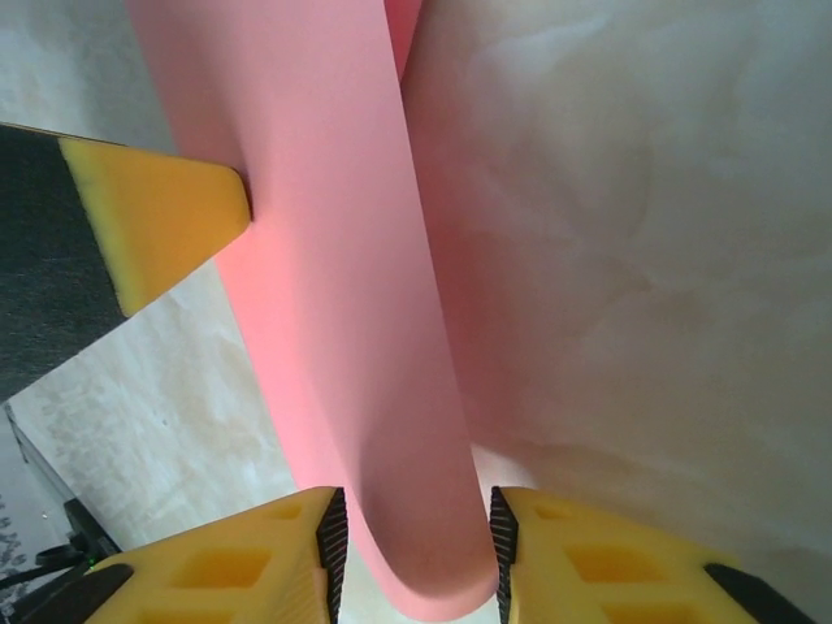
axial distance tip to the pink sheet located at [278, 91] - 0.04 m
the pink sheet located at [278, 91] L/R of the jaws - Left
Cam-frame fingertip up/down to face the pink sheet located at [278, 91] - Up
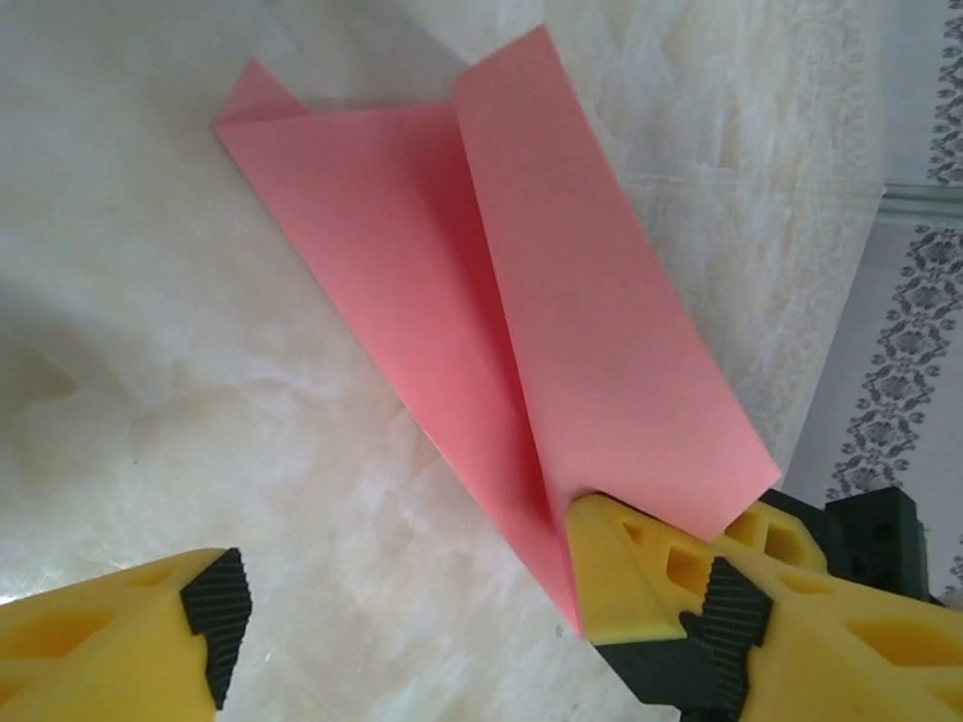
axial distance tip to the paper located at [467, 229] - 0.09 m
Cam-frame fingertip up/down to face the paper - Up
